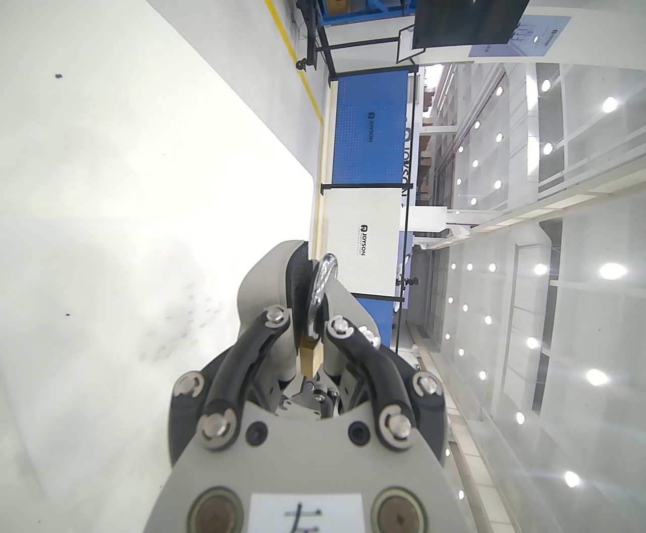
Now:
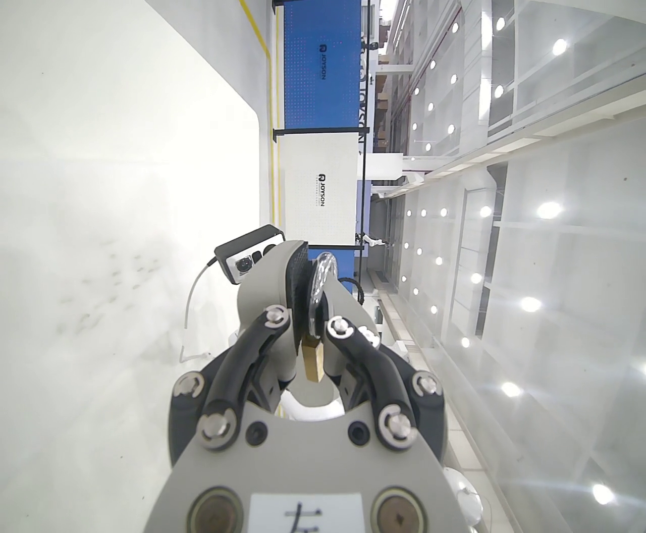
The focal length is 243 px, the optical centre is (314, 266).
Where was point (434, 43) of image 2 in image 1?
[478, 105]
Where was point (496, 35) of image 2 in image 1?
[542, 96]
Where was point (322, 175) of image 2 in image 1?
[364, 226]
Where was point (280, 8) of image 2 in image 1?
[335, 83]
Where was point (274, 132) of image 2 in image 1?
[322, 186]
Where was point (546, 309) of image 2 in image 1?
[615, 383]
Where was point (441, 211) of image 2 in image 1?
[490, 266]
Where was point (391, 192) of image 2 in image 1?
[434, 244]
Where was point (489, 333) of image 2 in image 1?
[548, 409]
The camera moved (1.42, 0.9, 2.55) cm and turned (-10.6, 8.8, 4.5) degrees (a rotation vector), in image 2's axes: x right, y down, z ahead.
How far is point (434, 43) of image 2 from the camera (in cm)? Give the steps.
In image 1: (478, 105)
Lens distortion: too large to triangulate
Depth ≈ 467.2 cm
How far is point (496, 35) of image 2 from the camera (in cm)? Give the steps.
In image 1: (542, 96)
Lens distortion: too large to triangulate
Depth ≈ 354.5 cm
